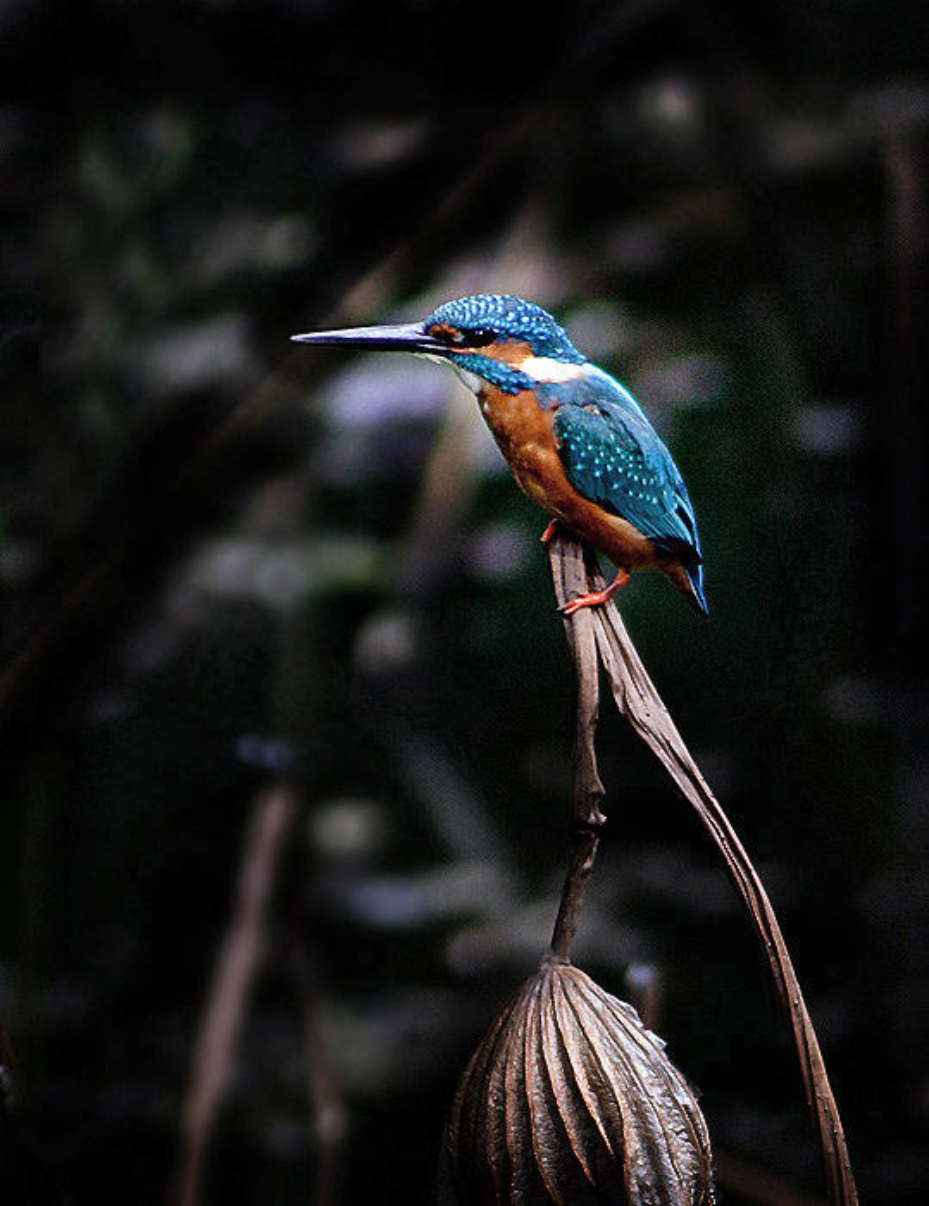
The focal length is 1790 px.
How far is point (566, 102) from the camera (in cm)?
64.2
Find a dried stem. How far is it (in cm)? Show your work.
Pixel: (581, 748)
Endpoints: (567, 962), (578, 545)
Size in pixels = sqrt((578 - 567)**2 + (962 - 545)**2) = 417 px
Physical size ~ 11.0 cm
Depth = focal length * physical size / size in pixels = 1790 * 11.0 / 417 = 47.2 cm
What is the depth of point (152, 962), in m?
0.63
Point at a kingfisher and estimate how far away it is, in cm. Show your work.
Pixel: (561, 435)
Endpoints: (433, 310), (705, 596)
Size in pixels = sqrt((705 - 433)**2 + (596 - 310)**2) = 395 px
Physical size ~ 10.7 cm
Depth = focal length * physical size / size in pixels = 1790 * 10.7 / 395 = 48.5 cm
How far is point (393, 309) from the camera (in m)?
0.64
